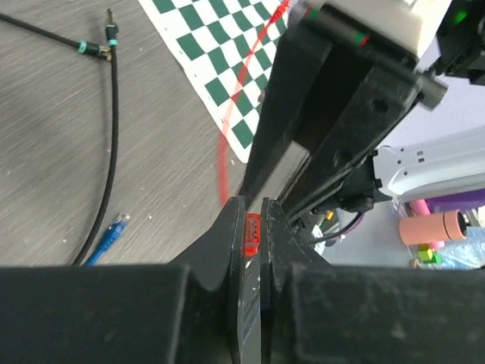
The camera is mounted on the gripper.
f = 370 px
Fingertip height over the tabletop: 272 mm
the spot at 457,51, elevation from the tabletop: 332 mm
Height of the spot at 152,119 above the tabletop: 0 mm
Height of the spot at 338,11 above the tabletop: 311 mm
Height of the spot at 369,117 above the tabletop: 309 mm
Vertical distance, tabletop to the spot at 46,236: 0 mm
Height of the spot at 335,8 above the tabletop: 311 mm
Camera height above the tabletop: 376 mm
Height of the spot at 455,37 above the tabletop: 332 mm
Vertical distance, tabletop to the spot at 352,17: 316 mm
